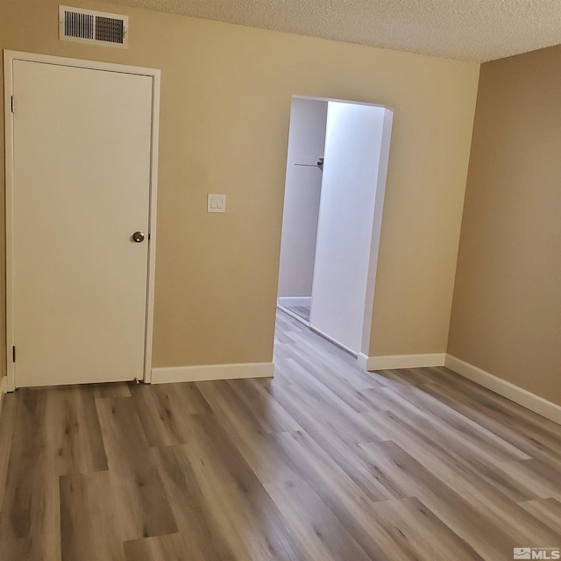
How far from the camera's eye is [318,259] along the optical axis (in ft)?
17.5

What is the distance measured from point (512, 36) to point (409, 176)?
44.1 inches

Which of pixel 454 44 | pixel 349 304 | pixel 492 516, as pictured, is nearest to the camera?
pixel 492 516

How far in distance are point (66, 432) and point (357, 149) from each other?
3.03 metres

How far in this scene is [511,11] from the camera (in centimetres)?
294

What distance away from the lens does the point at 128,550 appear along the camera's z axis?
81.0 inches

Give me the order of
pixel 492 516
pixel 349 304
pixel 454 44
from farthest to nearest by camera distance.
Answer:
pixel 349 304 → pixel 454 44 → pixel 492 516

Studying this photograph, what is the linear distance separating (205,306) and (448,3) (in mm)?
2262

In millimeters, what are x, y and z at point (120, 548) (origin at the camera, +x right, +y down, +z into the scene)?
(-580, 972, 2068)

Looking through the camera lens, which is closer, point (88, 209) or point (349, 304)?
point (88, 209)

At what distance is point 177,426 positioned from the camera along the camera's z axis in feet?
10.3

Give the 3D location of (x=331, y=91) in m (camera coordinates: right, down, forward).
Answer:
(0.35, -1.27, 3.84)

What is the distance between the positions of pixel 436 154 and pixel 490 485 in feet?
7.93

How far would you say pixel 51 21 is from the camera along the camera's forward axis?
318cm

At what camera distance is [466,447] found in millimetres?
3115

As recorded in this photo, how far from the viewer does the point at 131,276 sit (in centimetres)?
360

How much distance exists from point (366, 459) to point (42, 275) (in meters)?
2.15

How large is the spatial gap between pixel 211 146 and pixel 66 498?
2211 mm

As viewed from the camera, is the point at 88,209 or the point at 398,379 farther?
the point at 398,379

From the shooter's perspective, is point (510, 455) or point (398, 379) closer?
point (510, 455)

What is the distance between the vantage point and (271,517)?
232 centimetres

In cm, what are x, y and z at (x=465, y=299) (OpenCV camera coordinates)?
(140, 14, 431)

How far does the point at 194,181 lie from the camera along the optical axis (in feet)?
11.9
